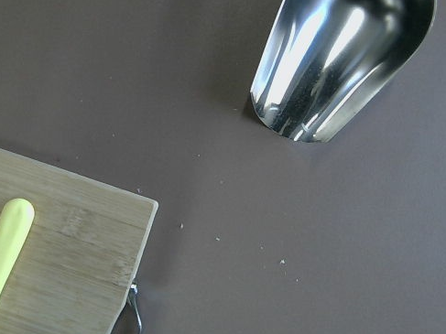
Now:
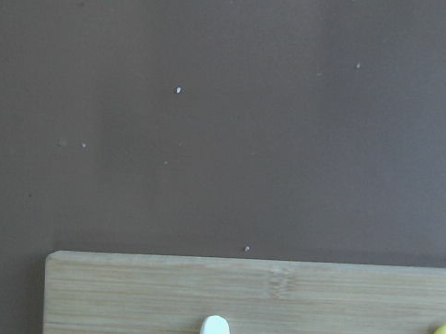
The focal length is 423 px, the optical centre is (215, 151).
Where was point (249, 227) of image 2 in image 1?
out of view
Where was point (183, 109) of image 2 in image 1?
out of view
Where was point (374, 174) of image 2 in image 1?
[24, 80]
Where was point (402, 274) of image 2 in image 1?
[5, 155]
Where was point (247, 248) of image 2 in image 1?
out of view
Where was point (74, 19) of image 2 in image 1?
out of view
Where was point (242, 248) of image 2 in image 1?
out of view
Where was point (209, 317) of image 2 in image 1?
out of view
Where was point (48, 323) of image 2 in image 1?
out of view
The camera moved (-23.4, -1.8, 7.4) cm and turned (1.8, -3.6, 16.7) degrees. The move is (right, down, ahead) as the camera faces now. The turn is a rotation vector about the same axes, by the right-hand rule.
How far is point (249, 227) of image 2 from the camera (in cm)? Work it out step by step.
Same point in image 1: out of view, so can't triangulate
Depth ≈ 26.9 cm
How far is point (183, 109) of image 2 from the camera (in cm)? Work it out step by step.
Same point in image 1: out of view, so can't triangulate
Depth ≈ 27.5 cm
